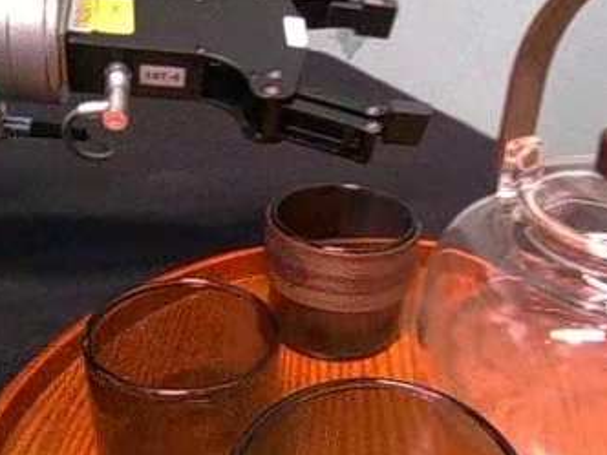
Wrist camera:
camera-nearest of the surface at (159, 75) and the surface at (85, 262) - The surface at (159, 75).
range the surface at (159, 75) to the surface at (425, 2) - 44 cm.
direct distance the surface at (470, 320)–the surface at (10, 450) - 18 cm.
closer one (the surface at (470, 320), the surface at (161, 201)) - The surface at (470, 320).
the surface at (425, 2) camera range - 70 cm.
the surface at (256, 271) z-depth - 40 cm.
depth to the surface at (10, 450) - 27 cm.
